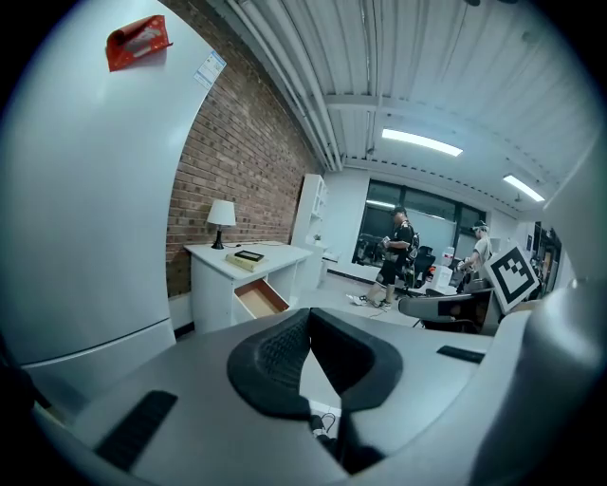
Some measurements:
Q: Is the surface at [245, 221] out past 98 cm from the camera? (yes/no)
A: Yes.
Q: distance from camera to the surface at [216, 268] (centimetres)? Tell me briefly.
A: Depth: 69 cm.
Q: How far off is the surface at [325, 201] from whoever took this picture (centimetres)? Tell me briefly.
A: Roughly 302 cm.
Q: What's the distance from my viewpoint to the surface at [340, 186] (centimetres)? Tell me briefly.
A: 327 cm.
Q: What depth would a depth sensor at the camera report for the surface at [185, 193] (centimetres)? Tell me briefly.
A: It's 76 cm away.
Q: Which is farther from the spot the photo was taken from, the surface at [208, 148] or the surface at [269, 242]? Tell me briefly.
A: The surface at [269, 242] is further.
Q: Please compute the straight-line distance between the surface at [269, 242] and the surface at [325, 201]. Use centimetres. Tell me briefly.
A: The distance is about 178 cm.
